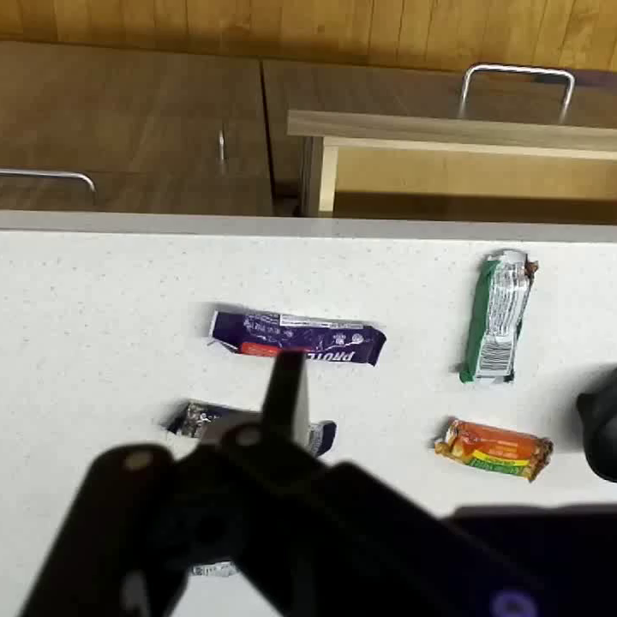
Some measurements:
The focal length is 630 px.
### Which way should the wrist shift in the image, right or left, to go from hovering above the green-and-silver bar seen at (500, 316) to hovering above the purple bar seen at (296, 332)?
Left.

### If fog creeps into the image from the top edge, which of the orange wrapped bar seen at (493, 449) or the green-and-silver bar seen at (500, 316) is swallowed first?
The green-and-silver bar.

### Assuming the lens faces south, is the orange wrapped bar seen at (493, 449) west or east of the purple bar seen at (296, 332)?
West.

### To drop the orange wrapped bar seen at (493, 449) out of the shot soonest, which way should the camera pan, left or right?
Left.

